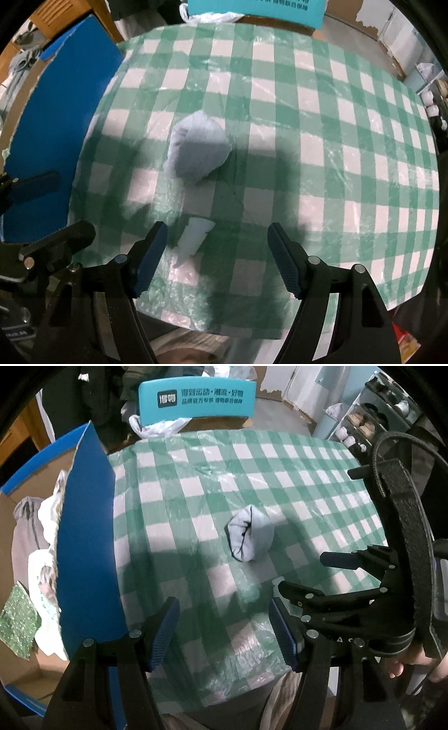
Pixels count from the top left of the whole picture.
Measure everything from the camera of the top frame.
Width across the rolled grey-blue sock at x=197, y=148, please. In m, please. 0.063
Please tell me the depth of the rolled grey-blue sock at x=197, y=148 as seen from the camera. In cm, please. 14.1
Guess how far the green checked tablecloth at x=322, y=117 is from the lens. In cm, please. 17.0
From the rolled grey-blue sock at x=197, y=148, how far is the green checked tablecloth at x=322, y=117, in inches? 6.1
